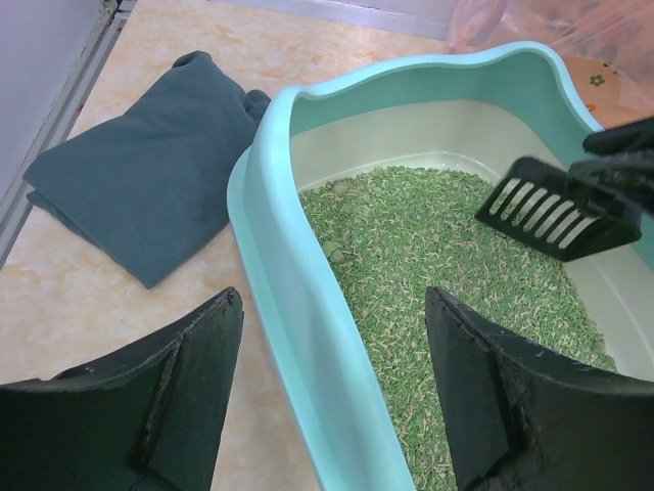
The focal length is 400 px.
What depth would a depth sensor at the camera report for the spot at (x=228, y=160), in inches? 15.7 inches
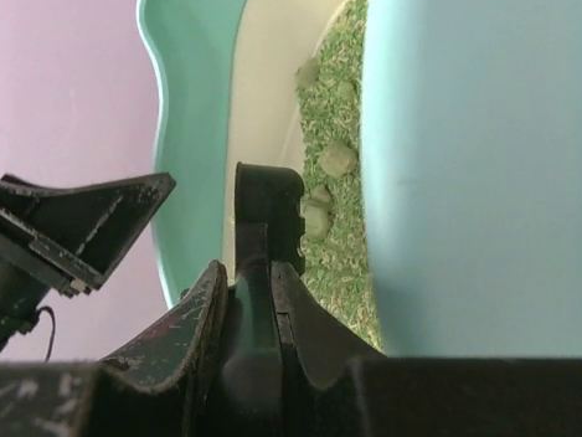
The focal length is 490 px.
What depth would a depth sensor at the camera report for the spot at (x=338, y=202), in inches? 14.7 inches
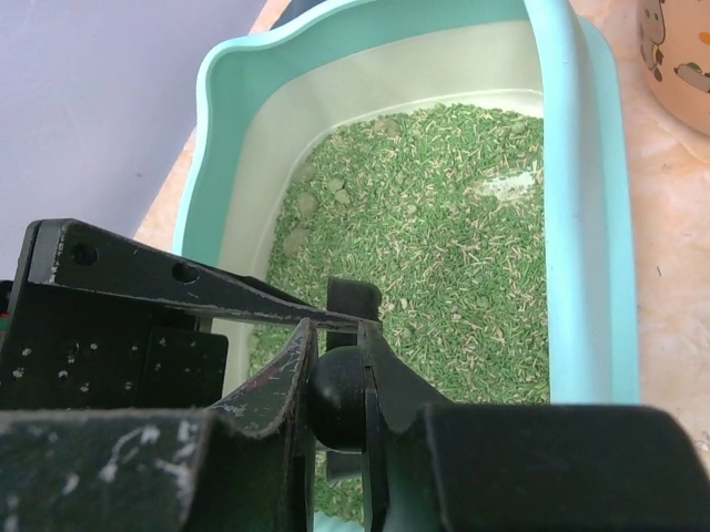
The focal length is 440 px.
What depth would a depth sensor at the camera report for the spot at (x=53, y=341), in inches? 5.5 inches
